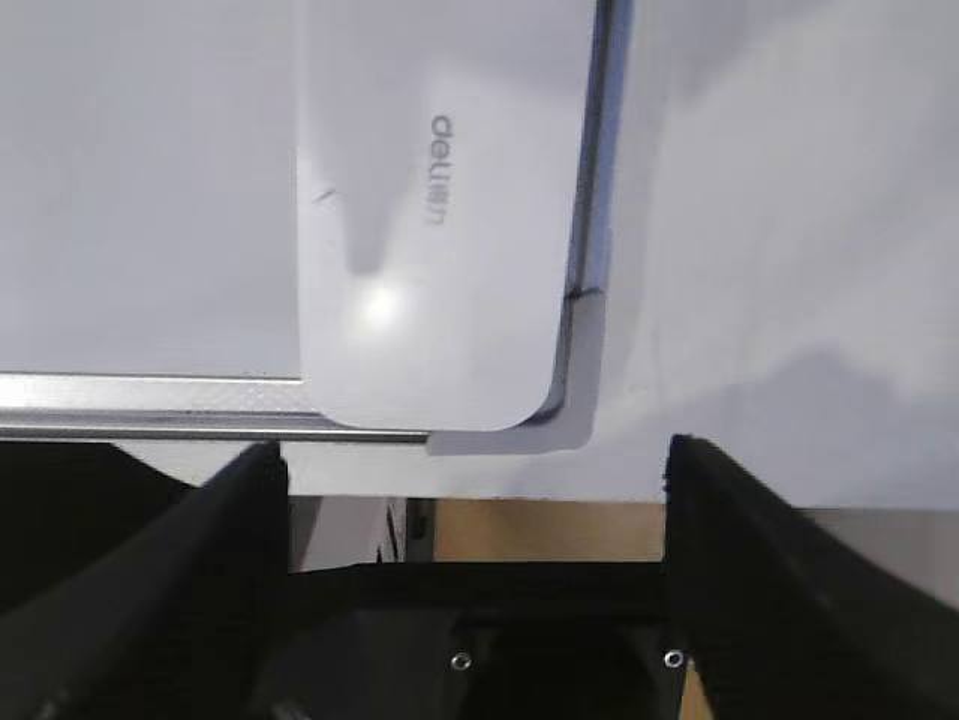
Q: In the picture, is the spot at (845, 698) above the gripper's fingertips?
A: no
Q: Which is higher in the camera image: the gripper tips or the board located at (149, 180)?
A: the board located at (149, 180)
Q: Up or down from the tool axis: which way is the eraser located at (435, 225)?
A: up
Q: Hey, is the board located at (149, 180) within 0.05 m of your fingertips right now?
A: no
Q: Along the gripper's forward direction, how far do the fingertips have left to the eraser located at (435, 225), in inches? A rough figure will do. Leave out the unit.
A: 2
